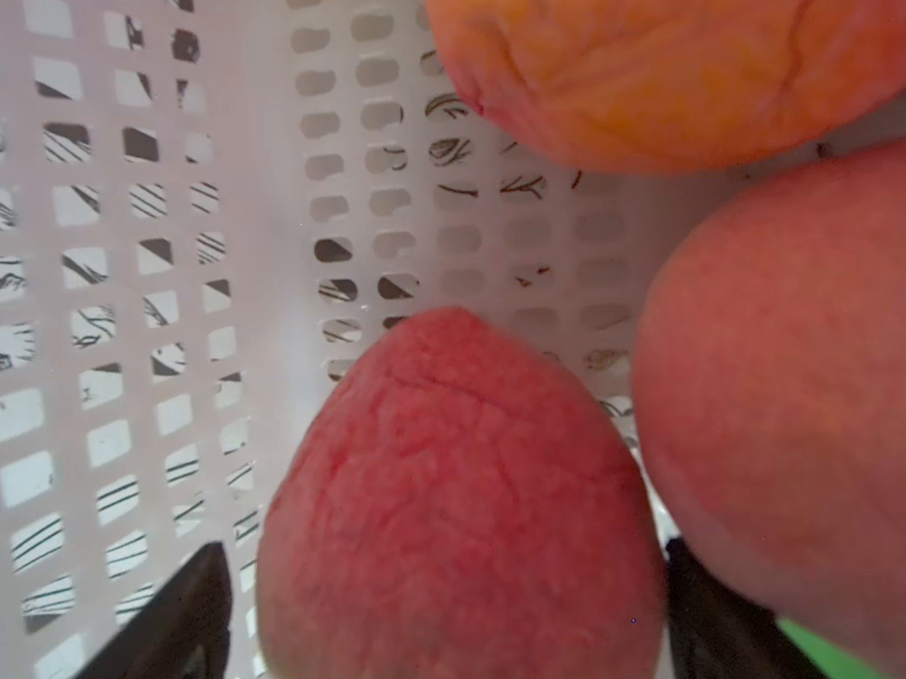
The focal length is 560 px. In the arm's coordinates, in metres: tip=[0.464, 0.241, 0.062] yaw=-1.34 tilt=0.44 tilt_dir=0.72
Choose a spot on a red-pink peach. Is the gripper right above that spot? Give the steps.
Red-pink peach: pixel (455, 527)
Going straight down, the gripper lands at: (448, 577)
Error right in the image ≈ 0.006 m
Error up in the image ≈ 0.019 m
Image right, in the arm's axes = (cos(yaw), sin(yaw)) = (cos(-1.34), sin(-1.34)) = (0.229, -0.973)
Image up, in the arm's axes = (-sin(yaw), cos(yaw)) = (0.973, 0.229)
Move = error right × image right + error up × image up = 0.006 × (0.229, -0.973) + 0.019 × (0.973, 0.229) = (0.020, -0.001) m
Goal = tip + move = (0.464, 0.241) + (0.020, -0.001) = (0.484, 0.240) m
Distance to move = √(0.020² + (-0.001)²) = 0.02002 m
Lined up (within 0.02 m)? 0.02002 ≥ 0.02, so no
